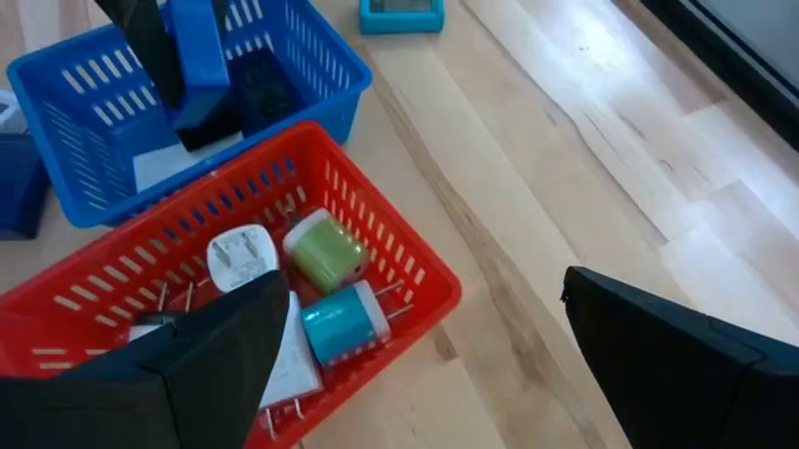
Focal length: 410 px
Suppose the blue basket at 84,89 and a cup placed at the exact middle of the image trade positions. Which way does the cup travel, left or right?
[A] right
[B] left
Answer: [B]
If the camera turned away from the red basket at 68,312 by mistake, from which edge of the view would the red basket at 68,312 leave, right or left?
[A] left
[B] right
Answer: [A]
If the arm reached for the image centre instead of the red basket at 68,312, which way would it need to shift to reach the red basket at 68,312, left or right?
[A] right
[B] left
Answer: [B]
